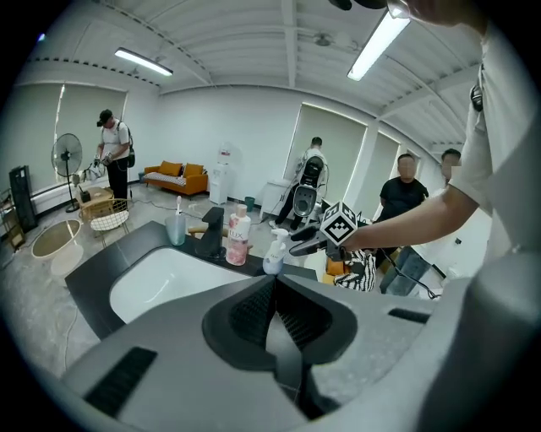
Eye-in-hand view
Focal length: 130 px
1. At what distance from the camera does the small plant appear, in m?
Not in the image
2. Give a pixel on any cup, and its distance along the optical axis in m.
(176,226), 0.40 m
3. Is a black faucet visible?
Yep
